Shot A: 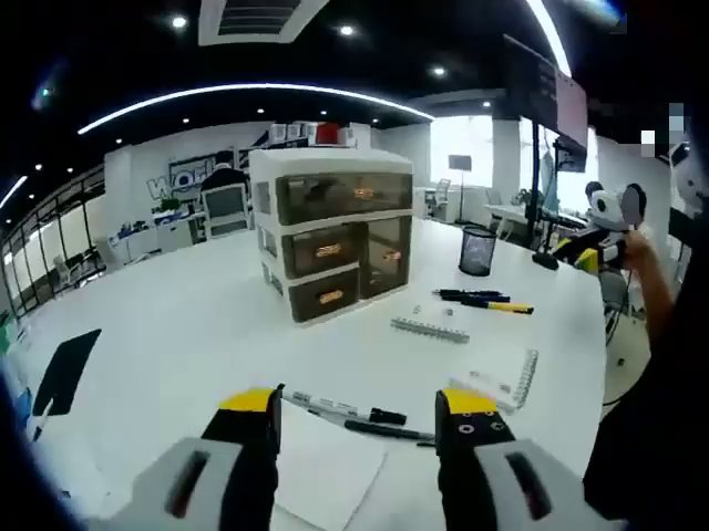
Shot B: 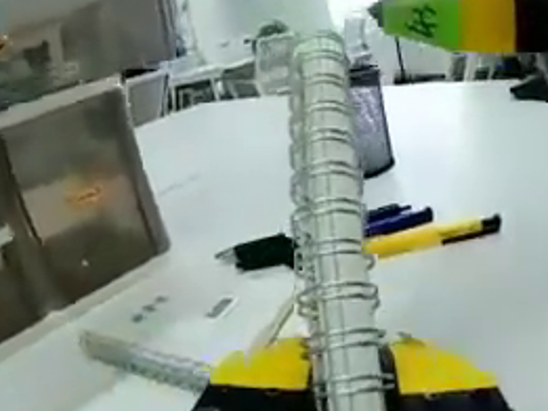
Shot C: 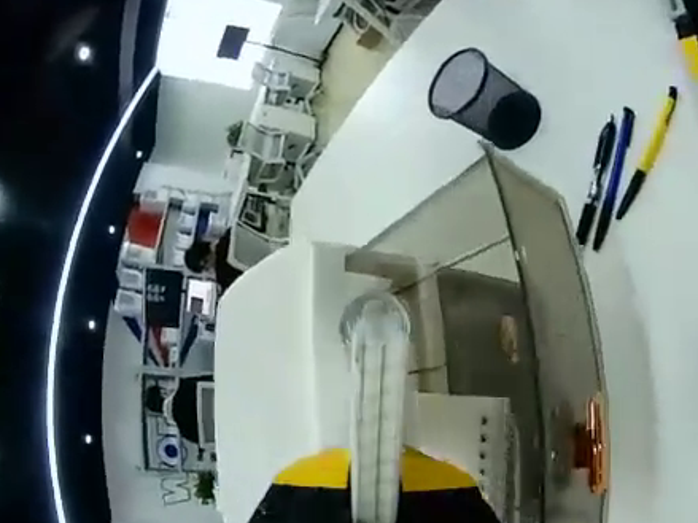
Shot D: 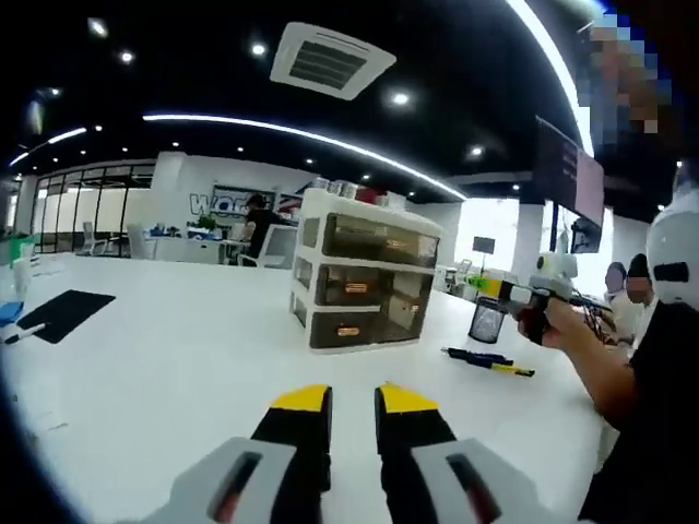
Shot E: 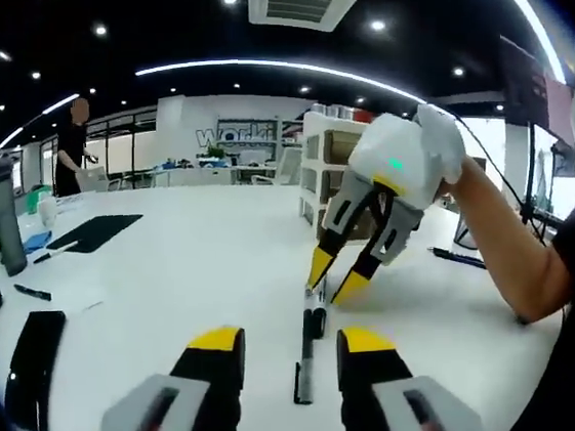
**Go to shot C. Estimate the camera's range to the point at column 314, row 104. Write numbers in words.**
One hundred sixty-nine inches.

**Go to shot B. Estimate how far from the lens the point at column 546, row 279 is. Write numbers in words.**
Eight inches.

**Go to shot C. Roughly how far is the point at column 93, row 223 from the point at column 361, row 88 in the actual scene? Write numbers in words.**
One hundred fifty-three inches.

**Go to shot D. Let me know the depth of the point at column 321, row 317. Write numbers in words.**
Thirteen inches.

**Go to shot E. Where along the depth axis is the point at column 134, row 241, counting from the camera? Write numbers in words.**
Fourteen inches.

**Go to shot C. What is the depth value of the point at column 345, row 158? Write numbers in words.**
Thirty-one inches.

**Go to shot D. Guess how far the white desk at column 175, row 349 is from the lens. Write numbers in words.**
Ten inches.

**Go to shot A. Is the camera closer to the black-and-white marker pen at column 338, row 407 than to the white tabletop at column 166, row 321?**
Yes.

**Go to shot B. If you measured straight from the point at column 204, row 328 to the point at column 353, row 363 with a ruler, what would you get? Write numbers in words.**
Six inches.

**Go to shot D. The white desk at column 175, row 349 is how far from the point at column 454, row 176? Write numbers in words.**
Two hundred twelve inches.

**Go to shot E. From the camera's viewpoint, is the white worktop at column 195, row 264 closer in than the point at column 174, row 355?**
No.

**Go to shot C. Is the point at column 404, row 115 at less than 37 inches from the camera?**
Yes.

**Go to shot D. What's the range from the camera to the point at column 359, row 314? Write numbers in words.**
Fourteen inches.

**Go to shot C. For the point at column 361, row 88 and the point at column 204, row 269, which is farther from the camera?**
The point at column 361, row 88.

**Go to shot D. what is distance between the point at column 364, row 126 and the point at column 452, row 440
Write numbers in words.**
One hundred fifty-six inches.

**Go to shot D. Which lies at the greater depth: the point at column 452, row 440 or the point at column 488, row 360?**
The point at column 488, row 360.

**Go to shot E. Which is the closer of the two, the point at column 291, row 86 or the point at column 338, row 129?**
The point at column 338, row 129.

